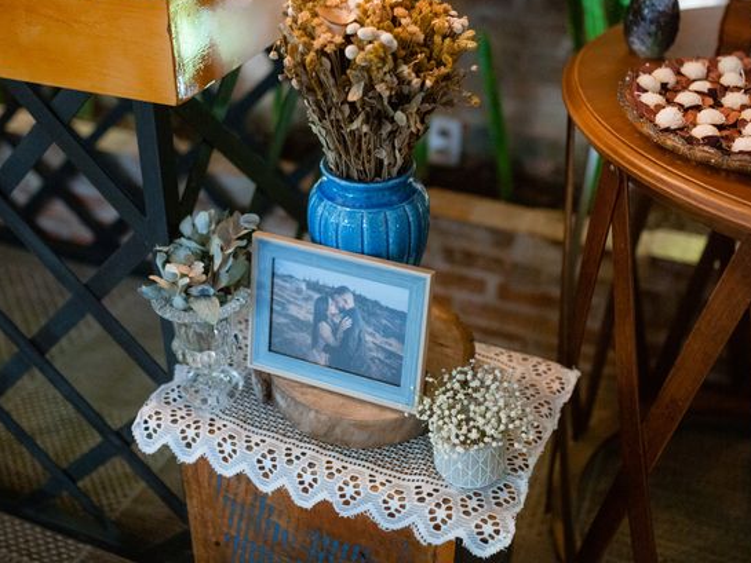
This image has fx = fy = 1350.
Query: Estimate the distance that separates the white lace doily at (364, 471) and the blue ceramic vase at (371, 216). Measure in m. Number only.
Result: 0.33
Query: Estimate the distance that separates pixel (232, 437) and the dried flower arrangement at (372, 65). Measure in m. Number only.
Result: 0.55
Query: Estimate the distance that separates pixel (349, 373) and pixel (396, 454). Measure in m. Number only.
Result: 0.12
Query: What's the distance from my viewpoint to pixel (232, 437)? Measure in m. Number only.
Result: 1.80
Query: How far away does the blue ceramic vase at (371, 216) sit from the point where this was shot? Measure in m. Number only.
Result: 1.74
